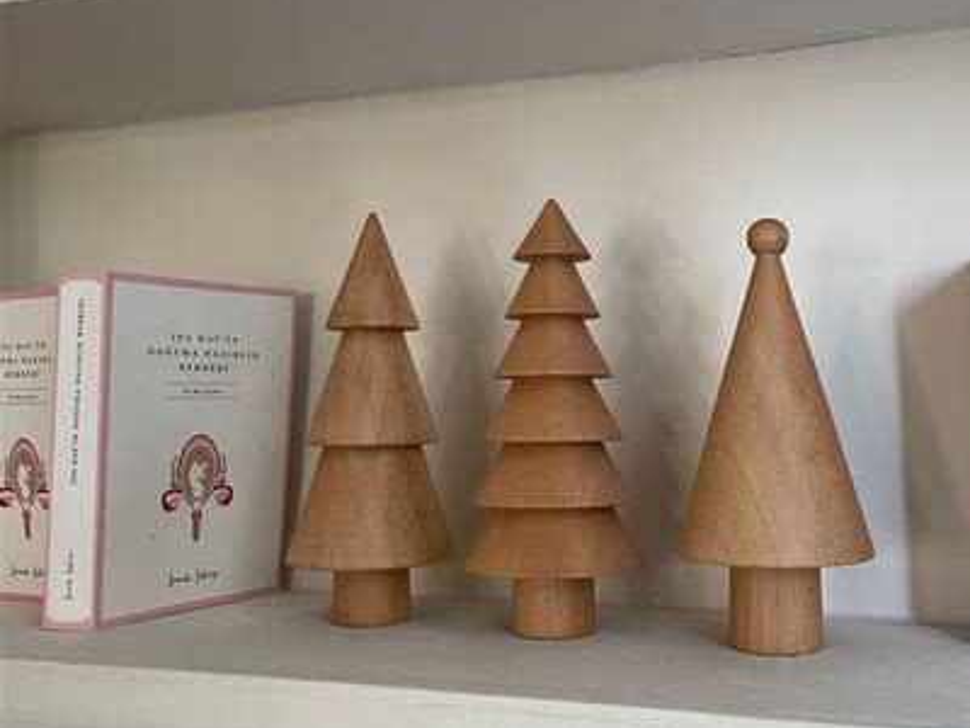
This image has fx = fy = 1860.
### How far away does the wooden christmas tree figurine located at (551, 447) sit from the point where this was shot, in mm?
roughly 1066 millimetres

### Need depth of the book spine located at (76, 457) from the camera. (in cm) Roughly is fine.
roughly 112 centimetres

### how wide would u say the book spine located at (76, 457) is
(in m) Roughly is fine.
roughly 0.03 metres

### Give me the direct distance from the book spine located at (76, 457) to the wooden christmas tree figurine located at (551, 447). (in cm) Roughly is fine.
roughly 29 centimetres

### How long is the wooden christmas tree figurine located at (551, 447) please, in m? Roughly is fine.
roughly 0.25 metres

